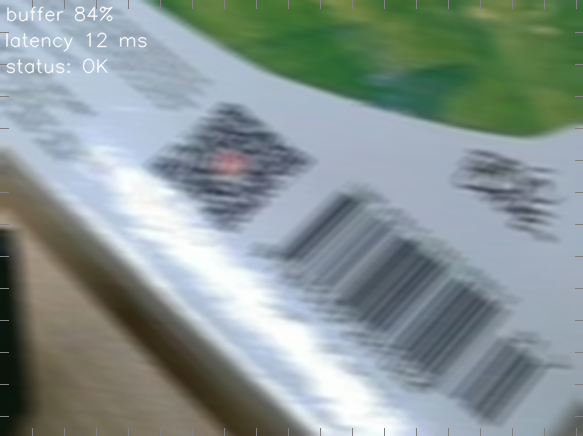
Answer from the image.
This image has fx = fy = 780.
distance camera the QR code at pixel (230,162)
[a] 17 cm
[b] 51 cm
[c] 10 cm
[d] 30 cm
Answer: [c]
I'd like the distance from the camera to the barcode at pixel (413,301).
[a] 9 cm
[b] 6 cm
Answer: [a]
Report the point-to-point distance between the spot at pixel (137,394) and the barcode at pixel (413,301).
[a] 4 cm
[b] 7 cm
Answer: [a]
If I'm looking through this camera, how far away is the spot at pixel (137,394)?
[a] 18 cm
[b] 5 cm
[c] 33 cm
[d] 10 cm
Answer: [d]
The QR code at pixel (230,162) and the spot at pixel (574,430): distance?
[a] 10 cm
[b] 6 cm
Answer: [b]
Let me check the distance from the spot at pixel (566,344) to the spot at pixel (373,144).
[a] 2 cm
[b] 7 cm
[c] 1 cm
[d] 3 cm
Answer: [d]
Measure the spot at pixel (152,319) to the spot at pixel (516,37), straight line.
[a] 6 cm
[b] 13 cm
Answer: [a]
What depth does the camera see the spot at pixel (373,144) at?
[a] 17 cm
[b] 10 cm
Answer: [b]
